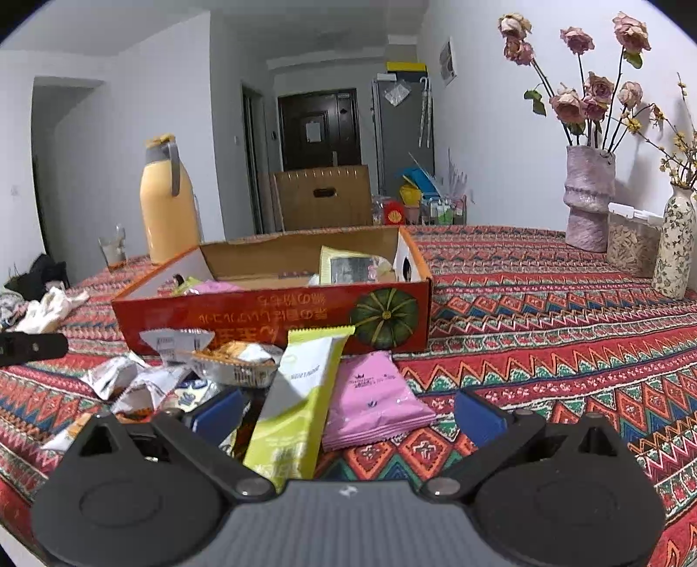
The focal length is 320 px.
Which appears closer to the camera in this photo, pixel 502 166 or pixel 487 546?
pixel 487 546

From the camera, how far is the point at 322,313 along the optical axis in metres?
0.271

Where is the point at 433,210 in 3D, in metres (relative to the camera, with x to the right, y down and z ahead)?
(0.532, -0.664, 1.954)

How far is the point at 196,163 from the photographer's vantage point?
2.482 m

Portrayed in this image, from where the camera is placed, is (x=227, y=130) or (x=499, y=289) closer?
(x=499, y=289)

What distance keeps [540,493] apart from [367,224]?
1338 mm

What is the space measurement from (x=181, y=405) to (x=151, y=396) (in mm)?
38

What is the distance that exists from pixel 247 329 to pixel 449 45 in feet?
8.083

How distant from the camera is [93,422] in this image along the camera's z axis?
0.220 ft

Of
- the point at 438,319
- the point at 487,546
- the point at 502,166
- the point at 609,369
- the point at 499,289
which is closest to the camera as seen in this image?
the point at 487,546

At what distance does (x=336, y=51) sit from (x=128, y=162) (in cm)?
318.2

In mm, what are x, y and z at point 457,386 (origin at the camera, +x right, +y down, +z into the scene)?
(83, 55, 239)

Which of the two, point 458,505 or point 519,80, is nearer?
point 458,505

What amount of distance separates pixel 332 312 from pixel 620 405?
0.846ft

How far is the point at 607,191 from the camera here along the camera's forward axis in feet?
1.627

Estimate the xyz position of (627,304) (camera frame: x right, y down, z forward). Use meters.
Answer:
(0.398, -0.015, 0.337)

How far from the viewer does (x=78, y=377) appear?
26.8 centimetres

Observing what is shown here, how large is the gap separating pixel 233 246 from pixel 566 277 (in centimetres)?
53.6

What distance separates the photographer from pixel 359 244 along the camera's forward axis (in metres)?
0.467

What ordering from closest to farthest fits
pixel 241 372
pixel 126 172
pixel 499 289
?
pixel 241 372 → pixel 499 289 → pixel 126 172

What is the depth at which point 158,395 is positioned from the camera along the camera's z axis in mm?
205

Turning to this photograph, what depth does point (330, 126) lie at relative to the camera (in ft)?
14.056

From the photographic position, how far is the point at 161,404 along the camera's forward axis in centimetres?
19.8
